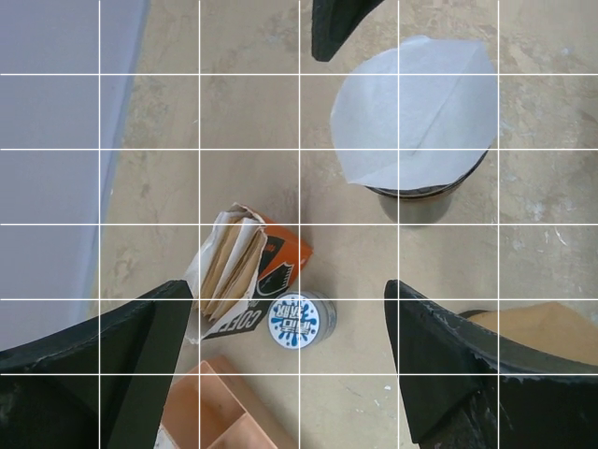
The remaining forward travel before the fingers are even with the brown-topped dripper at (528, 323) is 1.7 centimetres.
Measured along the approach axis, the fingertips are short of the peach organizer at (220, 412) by 6.0 centimetres.
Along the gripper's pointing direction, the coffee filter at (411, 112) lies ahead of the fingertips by 13.3 centimetres.
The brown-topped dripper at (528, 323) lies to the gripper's right.
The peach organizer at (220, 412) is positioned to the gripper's left.
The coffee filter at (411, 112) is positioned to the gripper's right.
